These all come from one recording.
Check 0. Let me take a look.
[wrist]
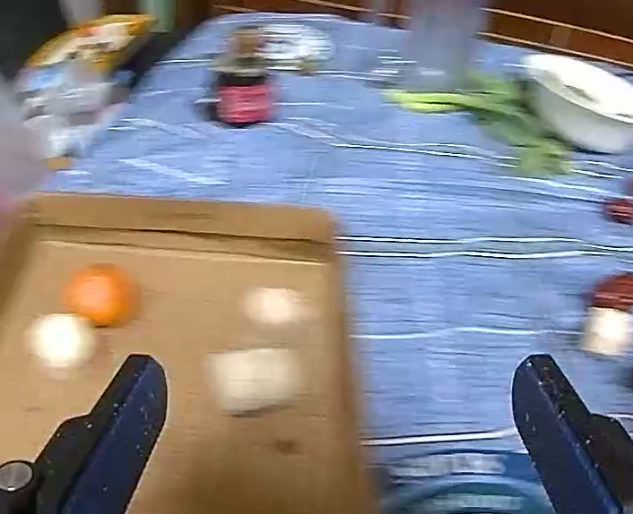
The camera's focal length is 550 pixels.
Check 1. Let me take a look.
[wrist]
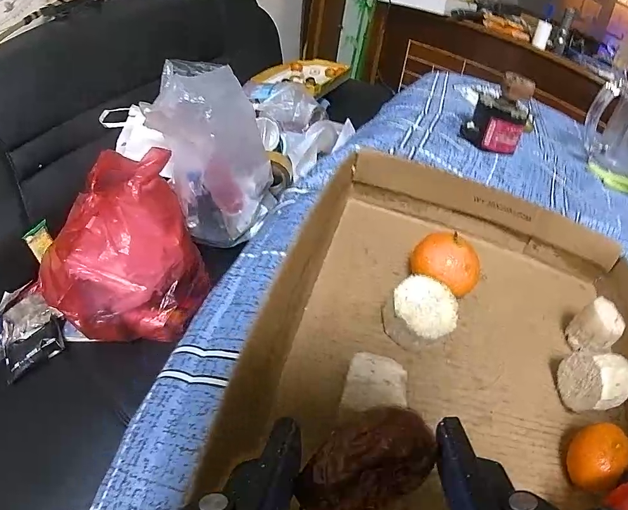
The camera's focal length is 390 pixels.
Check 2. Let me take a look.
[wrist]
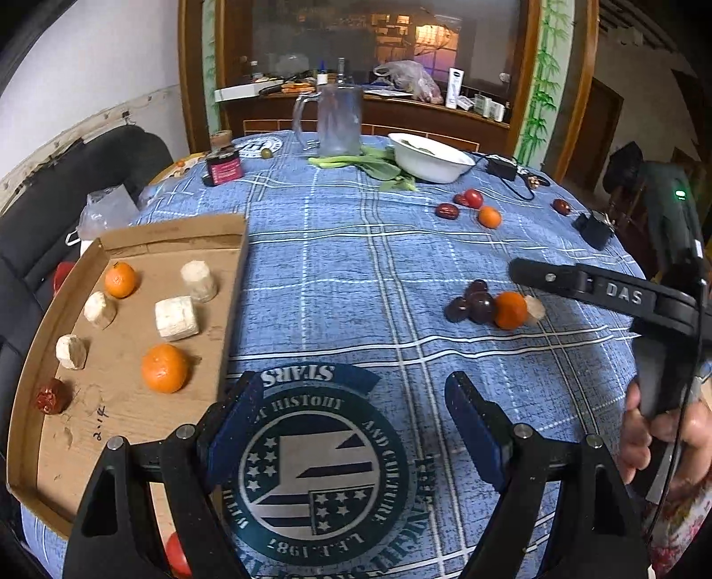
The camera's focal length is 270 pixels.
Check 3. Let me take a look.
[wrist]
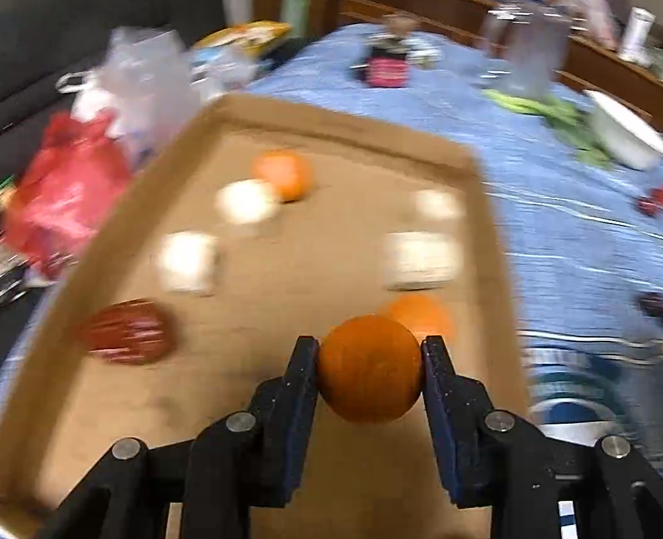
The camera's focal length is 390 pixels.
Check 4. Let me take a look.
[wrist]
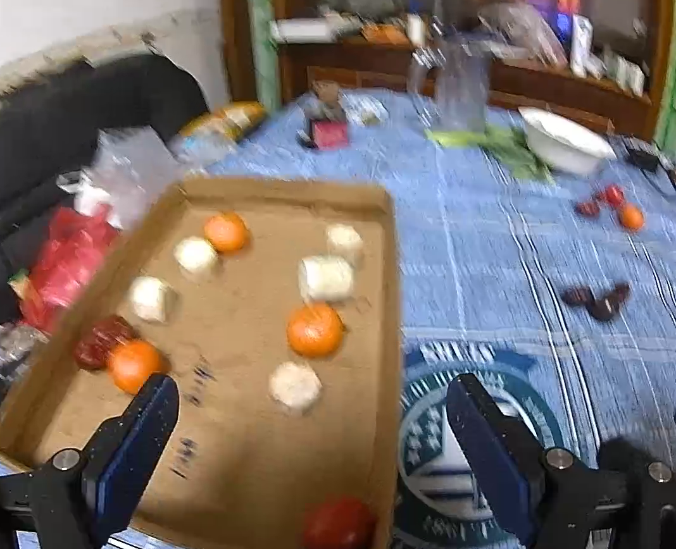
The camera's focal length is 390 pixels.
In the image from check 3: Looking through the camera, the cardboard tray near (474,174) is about 268mm away.
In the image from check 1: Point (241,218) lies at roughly 680mm from the camera.
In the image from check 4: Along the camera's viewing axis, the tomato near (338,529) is 138mm out.
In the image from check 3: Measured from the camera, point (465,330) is 206mm away.
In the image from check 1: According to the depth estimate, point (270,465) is 88mm from the camera.
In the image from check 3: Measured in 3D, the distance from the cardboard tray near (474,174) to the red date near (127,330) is 246mm.
